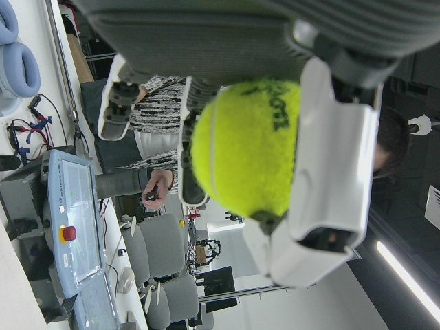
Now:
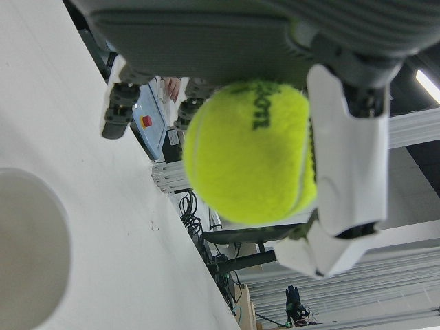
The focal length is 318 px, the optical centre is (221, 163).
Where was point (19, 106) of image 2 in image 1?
out of view
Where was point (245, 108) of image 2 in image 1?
moved
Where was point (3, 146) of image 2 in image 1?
out of view
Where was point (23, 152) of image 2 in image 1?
out of view
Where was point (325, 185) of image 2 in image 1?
on the gripper
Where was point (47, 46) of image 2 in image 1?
out of view
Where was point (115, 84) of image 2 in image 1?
on the gripper
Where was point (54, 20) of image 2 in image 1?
[15, 307]
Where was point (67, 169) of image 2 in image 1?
out of view
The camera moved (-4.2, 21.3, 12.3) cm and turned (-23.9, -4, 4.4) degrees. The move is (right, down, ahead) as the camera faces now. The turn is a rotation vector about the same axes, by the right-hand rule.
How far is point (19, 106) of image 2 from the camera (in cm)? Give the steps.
Match in image 1: out of view, so can't triangulate
Depth ≈ 32.4 cm
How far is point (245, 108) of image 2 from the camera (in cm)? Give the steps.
Match in image 1: it moved, so can't triangulate
Depth ≈ 10.4 cm
